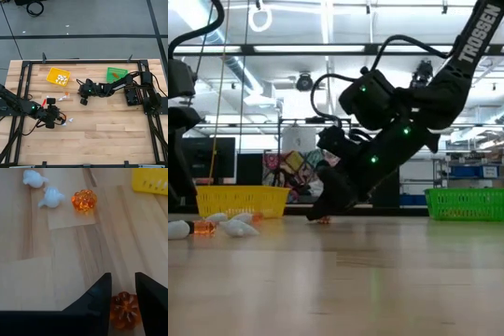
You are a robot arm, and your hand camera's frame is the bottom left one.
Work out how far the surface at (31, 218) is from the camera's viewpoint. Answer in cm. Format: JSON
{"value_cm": 12.8}
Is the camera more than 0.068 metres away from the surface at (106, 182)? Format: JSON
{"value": true}
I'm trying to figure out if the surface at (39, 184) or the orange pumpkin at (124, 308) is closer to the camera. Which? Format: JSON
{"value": "orange pumpkin at (124, 308)"}
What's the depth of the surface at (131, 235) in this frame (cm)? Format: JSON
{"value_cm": 12.0}
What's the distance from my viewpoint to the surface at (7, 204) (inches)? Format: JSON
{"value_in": 5.3}
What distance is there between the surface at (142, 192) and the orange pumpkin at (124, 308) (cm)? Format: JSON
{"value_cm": 11.3}
